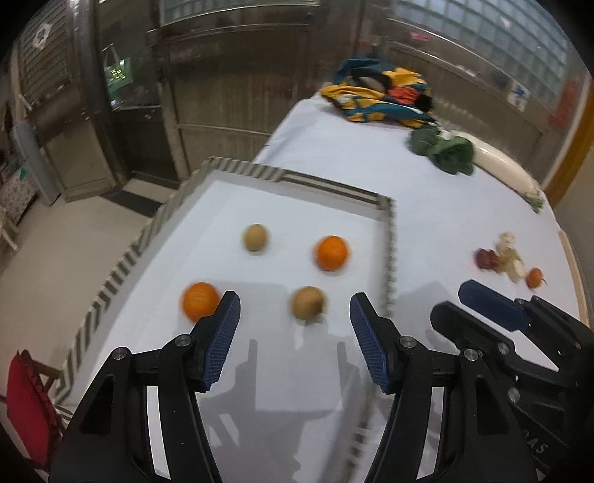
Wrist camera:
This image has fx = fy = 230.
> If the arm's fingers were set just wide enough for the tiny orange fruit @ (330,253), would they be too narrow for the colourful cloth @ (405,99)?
yes
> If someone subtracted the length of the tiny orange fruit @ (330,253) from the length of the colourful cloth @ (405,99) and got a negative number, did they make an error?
yes
